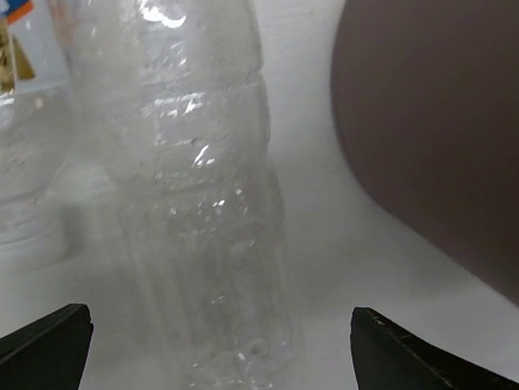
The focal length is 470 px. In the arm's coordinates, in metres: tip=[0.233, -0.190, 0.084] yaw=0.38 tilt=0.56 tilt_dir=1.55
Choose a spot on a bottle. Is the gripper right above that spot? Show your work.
Bottle: pixel (167, 47)
Spot straight below the gripper: (207, 293)
Offset right in the image ~ -0.009 m
Offset up in the image ~ 0.079 m
Image right, in the arm's axes = (cos(yaw), sin(yaw)) = (cos(0.38), sin(0.38)) = (0.929, 0.371)
Image up, in the arm's axes = (-sin(yaw), cos(yaw)) = (-0.371, 0.929)
Move = offset right * image right + offset up * image up = -0.009 * (0.929, 0.371) + 0.079 * (-0.371, 0.929) = (-0.038, 0.070) m
New position = tip + move = (0.233, -0.190) + (-0.038, 0.070) = (0.195, -0.120) m
Distance to move = sqrt((-0.038)**2 + 0.070**2) = 0.080 m
Lined up (within 0.02 m)? 0.080 >= 0.02, so no
